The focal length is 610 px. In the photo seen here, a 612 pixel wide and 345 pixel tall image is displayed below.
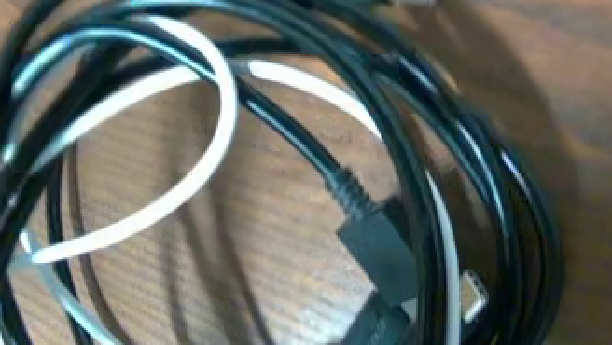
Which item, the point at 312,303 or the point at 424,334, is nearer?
the point at 424,334

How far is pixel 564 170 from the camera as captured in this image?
0.127 metres

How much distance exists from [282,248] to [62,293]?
68 millimetres

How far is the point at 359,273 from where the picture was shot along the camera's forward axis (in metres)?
0.145

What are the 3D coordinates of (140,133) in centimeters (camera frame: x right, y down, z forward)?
(-5.0, -1.2, 18.5)

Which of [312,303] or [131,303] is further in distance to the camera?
[131,303]

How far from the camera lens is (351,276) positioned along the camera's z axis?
5.74 inches

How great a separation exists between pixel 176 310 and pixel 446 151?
0.086 meters

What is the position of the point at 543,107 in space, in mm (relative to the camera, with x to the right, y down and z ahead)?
(51, -14, 131)

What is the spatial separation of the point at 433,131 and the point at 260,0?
48mm

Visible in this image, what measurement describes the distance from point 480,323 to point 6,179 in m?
0.106

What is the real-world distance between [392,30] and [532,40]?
3.1cm

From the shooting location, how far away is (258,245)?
0.522 ft

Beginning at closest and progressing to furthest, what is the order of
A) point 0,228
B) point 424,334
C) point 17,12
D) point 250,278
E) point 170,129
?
point 424,334 → point 0,228 → point 250,278 → point 170,129 → point 17,12

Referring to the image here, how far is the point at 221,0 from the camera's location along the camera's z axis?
130 mm

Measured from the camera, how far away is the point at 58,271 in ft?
0.597

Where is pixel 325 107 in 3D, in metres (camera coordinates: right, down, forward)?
(0.005, -0.016, 0.156)

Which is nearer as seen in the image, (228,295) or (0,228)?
(0,228)

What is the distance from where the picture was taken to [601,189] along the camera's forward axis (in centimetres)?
12.4

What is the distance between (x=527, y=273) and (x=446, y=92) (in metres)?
0.041

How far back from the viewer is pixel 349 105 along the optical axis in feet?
0.469

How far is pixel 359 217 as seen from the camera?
0.136m

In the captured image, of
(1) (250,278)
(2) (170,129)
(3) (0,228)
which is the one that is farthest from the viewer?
(2) (170,129)
